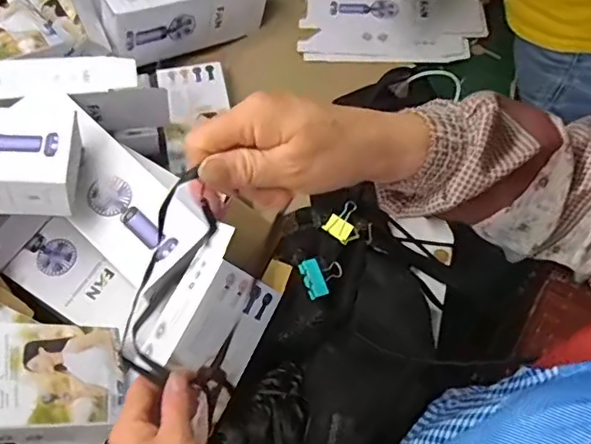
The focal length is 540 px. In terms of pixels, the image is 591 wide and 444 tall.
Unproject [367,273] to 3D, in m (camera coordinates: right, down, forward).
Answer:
(0.080, 0.059, 0.623)

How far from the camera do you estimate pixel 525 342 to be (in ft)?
2.878

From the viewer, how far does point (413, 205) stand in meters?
0.352

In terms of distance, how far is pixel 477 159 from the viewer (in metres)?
0.318

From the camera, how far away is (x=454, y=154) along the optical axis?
12.78 inches

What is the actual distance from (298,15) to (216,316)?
1.954 feet

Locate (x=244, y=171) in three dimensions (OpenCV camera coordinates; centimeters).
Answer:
(-2.9, -2.8, 30.1)

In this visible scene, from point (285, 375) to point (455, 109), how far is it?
1.197ft

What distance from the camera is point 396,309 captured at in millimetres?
635

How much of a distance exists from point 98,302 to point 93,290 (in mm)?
16

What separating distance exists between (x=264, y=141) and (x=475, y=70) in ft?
2.277

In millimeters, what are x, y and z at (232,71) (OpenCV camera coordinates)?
(-109, -256, 936)

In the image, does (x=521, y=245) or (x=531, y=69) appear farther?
(x=531, y=69)

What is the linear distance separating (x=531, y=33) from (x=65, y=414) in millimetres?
795

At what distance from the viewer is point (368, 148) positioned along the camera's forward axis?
12.07 inches

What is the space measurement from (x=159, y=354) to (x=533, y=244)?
0.338 metres

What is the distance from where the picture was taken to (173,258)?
54.8cm

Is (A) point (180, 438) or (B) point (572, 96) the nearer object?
(A) point (180, 438)

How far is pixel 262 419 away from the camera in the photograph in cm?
57.1

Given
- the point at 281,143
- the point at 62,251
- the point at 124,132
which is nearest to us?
the point at 281,143

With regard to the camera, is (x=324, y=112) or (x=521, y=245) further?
(x=521, y=245)

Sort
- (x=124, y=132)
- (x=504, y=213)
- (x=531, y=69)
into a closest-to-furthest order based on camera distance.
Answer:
(x=504, y=213) < (x=124, y=132) < (x=531, y=69)

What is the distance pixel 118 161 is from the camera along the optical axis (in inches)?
22.63
